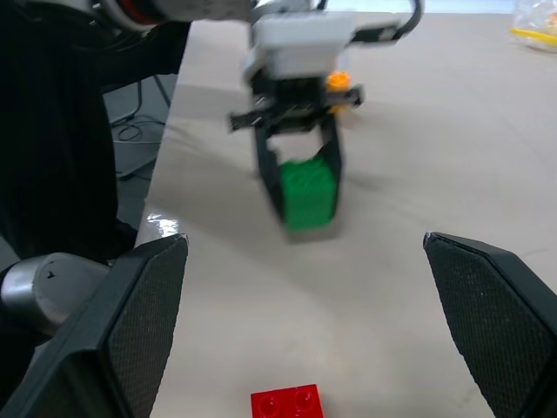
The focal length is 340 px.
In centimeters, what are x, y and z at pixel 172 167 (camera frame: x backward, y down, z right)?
(-31.4, -3.7, -9.3)

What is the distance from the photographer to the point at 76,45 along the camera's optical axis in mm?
317

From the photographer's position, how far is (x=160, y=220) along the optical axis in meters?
0.265

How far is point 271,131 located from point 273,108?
0.067ft

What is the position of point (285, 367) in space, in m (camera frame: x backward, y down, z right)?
(-0.187, 0.086, 0.005)

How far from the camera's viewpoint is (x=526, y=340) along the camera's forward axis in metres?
0.062

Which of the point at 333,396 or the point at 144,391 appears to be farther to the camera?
the point at 333,396

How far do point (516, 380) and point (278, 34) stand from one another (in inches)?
6.65

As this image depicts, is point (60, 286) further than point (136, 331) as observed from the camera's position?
Yes

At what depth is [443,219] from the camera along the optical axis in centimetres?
26.8

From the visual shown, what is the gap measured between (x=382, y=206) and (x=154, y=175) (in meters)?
0.196

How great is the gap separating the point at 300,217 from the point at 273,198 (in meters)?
0.022

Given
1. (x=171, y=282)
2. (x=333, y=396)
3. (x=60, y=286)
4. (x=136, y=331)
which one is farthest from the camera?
(x=60, y=286)

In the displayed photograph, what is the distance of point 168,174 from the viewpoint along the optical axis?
30.6 centimetres

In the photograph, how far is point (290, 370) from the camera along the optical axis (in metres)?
0.186

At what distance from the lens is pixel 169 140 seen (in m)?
0.344

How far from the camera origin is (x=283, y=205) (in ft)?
0.725

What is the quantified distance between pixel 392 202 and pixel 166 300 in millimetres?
234

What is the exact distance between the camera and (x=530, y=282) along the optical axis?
0.069 m

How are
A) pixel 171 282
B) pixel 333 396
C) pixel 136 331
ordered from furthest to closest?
pixel 333 396 > pixel 171 282 > pixel 136 331

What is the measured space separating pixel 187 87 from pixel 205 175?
17.7cm

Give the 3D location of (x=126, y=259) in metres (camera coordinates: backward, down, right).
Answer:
(-0.075, 0.011, -0.032)

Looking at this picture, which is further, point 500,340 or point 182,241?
point 182,241
